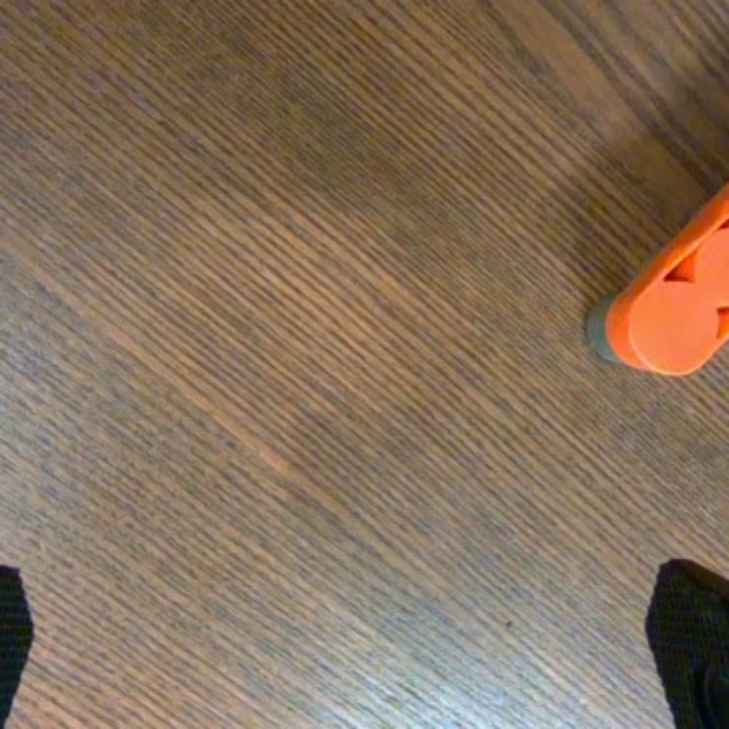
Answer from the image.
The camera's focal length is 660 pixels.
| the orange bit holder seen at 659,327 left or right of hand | right |
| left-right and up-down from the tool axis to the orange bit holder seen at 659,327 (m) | 0.061 to the right, 0.024 up |
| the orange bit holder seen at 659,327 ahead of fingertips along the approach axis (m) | 0.046 |
